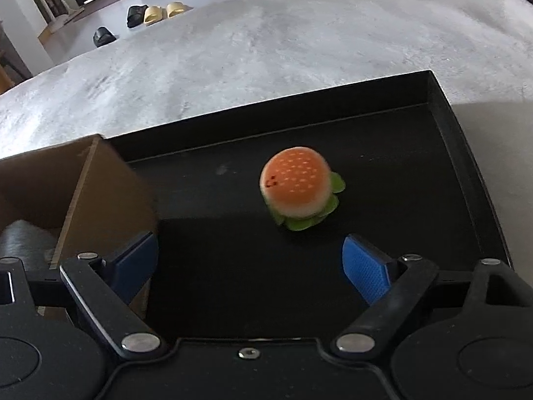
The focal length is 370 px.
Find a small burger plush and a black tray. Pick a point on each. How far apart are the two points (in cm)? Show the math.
Small burger plush: at (301, 187), depth ≈ 22.0 cm
Black tray: at (450, 130), depth ≈ 22.3 cm
Difference in the image plane ≈ 11.2 cm
Depth difference = 22.3 − 22.0 = 0.3 cm
Distance = √(difference in the image plane² + depth difference²) = √(11.2² + 0.3²) = 11.2 cm
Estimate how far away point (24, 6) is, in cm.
218.3
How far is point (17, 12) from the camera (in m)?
1.46
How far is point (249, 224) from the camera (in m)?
0.25
